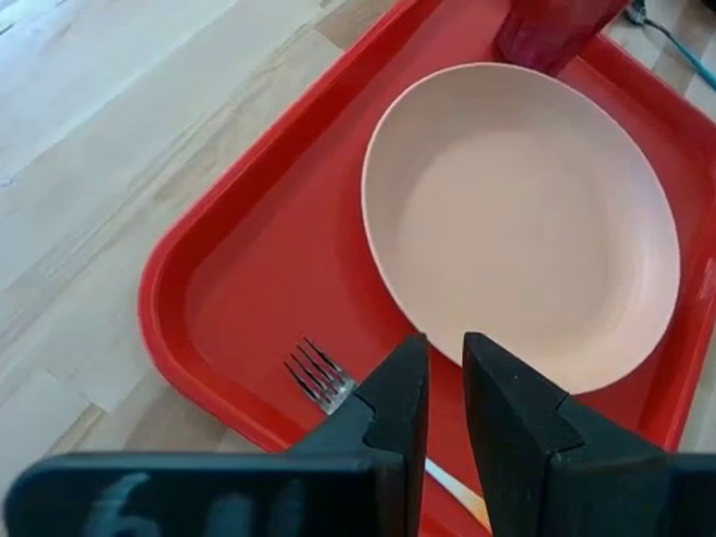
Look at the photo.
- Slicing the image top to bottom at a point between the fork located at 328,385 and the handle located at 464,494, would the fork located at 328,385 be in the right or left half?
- Left
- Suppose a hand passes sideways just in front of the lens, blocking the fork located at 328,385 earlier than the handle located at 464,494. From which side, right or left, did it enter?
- Left
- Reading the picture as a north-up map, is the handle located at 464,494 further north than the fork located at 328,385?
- No
